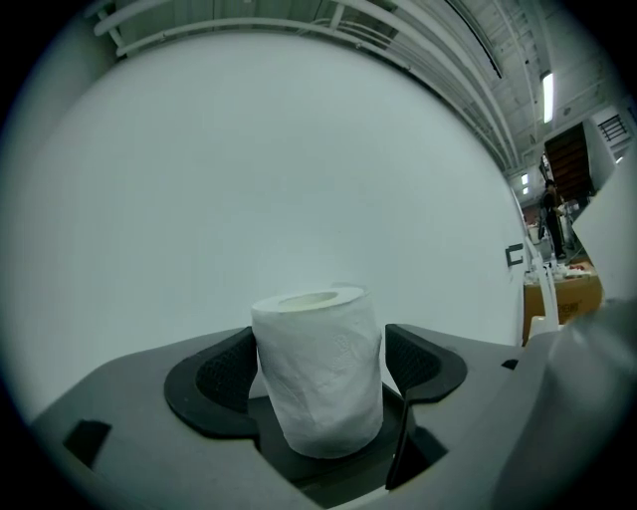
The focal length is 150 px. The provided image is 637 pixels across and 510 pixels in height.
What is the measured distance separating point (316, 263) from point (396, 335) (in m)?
0.105

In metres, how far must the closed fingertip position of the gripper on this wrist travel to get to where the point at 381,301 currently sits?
0.098

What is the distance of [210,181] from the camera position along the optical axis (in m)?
0.142

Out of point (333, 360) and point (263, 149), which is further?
point (263, 149)

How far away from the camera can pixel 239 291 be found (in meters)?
0.135

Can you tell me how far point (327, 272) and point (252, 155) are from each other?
173 millimetres

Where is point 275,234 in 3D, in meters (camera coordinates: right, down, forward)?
(-0.047, -0.020, 0.155)

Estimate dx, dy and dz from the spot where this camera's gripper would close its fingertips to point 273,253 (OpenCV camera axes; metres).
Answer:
(-0.056, -0.053, 0.041)

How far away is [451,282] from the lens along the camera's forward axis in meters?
0.232

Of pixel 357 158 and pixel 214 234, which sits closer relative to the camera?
pixel 214 234

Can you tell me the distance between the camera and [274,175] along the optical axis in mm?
166

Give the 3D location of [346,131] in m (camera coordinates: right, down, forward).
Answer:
(0.047, -0.215, 0.222)

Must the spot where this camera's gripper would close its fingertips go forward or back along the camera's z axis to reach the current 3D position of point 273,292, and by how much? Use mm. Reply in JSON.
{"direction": "forward", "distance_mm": 34}

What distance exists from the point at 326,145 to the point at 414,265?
8.87 inches

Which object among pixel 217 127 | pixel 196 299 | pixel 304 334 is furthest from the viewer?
pixel 217 127

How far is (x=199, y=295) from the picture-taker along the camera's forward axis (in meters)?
0.122

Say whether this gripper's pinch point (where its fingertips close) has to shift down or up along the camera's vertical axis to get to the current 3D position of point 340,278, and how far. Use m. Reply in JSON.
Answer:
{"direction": "up", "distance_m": 0.025}

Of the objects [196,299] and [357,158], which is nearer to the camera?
[196,299]

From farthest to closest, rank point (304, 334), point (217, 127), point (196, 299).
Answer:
point (217, 127) > point (196, 299) > point (304, 334)

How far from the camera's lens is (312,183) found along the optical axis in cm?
17.9

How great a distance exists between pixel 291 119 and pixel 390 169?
0.621 feet

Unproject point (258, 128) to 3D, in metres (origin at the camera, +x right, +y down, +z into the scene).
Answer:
(-0.089, -0.180, 0.172)

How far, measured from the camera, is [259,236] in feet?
0.490

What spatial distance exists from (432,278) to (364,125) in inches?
12.54

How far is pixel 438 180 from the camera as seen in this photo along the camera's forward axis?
280mm

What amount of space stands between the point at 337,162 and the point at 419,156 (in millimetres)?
237

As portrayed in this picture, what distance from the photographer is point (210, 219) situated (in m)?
0.137
